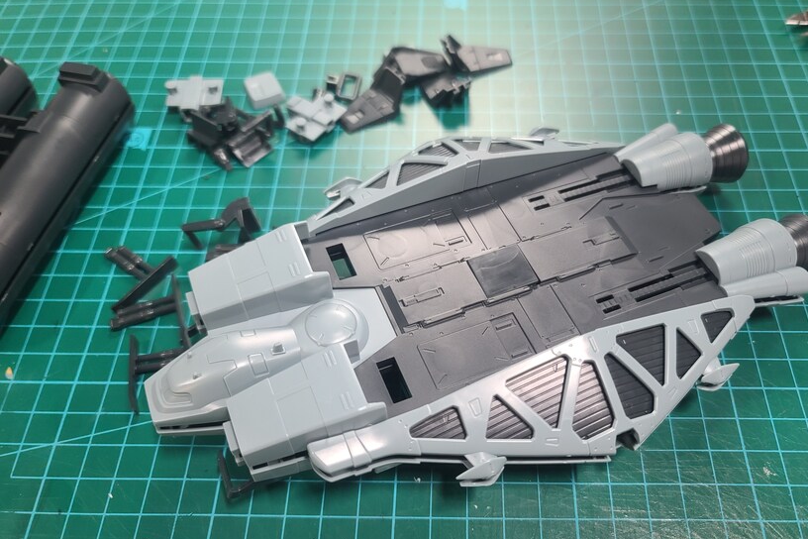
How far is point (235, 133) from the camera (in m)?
0.241
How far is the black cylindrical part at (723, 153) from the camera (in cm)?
22.4
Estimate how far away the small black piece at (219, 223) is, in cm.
22.1
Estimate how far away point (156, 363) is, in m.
0.194
